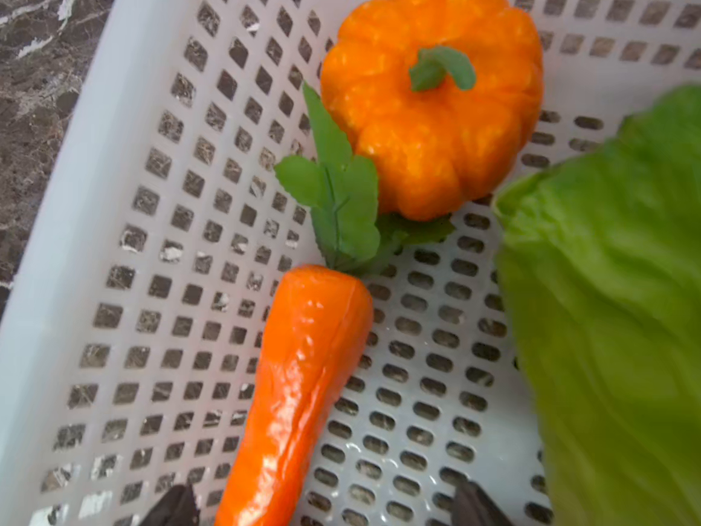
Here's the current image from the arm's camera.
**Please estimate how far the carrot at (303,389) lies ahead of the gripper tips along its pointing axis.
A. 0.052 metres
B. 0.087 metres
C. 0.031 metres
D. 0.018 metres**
A.

